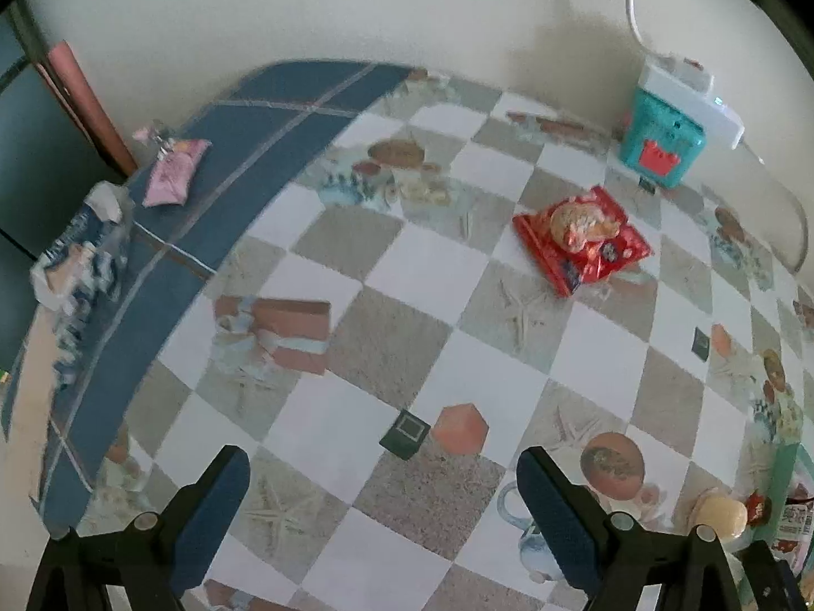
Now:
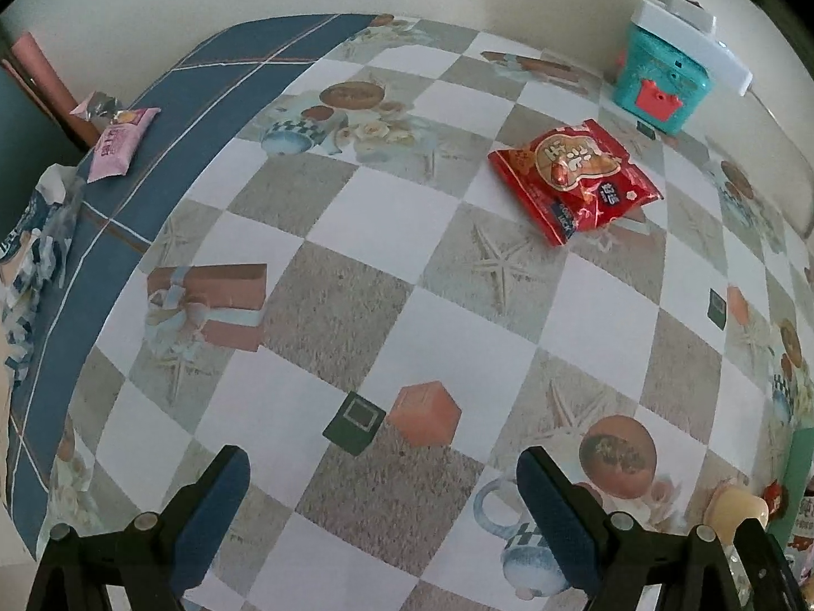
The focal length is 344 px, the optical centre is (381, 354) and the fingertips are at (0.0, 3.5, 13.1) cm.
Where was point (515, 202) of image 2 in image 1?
[533, 260]
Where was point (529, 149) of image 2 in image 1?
[546, 215]
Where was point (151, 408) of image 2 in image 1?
[219, 419]
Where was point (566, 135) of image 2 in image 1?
[577, 203]
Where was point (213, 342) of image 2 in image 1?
[282, 365]
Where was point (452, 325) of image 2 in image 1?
[482, 360]
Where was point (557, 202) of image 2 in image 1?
[566, 260]
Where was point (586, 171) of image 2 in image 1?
[591, 235]
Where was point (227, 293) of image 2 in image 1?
[294, 324]
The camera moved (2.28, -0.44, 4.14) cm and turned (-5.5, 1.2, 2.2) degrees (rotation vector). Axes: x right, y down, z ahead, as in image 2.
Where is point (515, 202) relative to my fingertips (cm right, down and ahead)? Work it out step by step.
In image 1: (533, 260)
Lens distortion: too large to triangulate
Estimated depth ≈ 17.3 cm
Right of the camera ≈ 7.7 cm
Down from the camera ≈ -8.7 cm
From the fingertips = (right, down, depth) − fingertips = (7.7, -8.7, 17.3) − (0.0, 3.5, 13.1) = (7.7, -12.2, 4.2) cm
Between the fingers? no
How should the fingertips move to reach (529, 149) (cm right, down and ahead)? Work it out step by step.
In image 1: (546, 215)
Lens distortion: too large to triangulate
Estimated depth ≈ 15.3 cm
Right of the camera ≈ 8.2 cm
Down from the camera ≈ -11.4 cm
From the fingertips = (right, down, depth) − fingertips = (8.2, -11.4, 15.3) − (0.0, 3.5, 13.1) = (8.2, -14.9, 2.2) cm
Between the fingers? no
